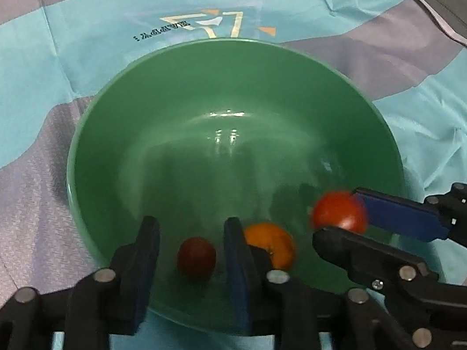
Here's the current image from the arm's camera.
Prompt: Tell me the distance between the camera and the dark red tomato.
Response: 159 mm

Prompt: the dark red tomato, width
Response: 25 mm

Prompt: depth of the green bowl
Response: 207 mm

